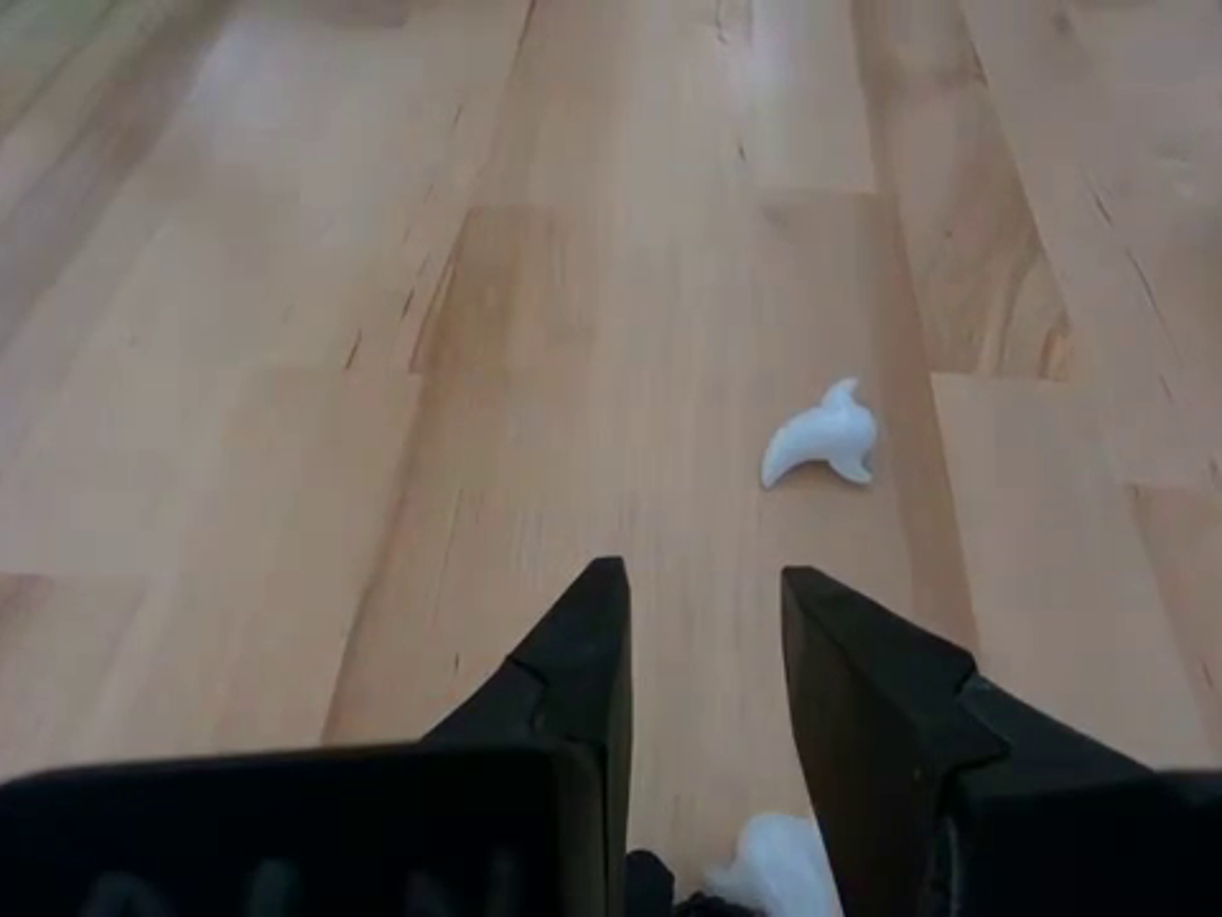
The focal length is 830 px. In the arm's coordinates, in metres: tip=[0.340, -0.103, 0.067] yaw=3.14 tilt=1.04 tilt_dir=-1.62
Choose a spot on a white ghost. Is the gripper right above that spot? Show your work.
White ghost: pixel (775, 874)
Where the gripper would land: (698, 785)
Offset right in the image ≈ 0.013 m
Offset up in the image ≈ -0.018 m
Image right, in the arm's axes = (cos(yaw), sin(yaw)) = (cos(3.14), sin(3.14)) = (-1.000, 0.002)
Image up, in the arm's axes = (-sin(yaw), cos(yaw)) = (-0.002, -1.000)
Move = offset right * image right + offset up * image up = 0.013 * (-1.000, 0.002) + (-0.018) * (-0.002, -1.000) = (-0.013, 0.018) m
New position = tip + move = (0.340, -0.103) + (-0.013, 0.018) = (0.327, -0.085) m
Length of the move = sqrt((-0.013)^2 + 0.018^2) = 0.022 m
Lined up (within 0.02 m)? 0.022 >= 0.02, so no
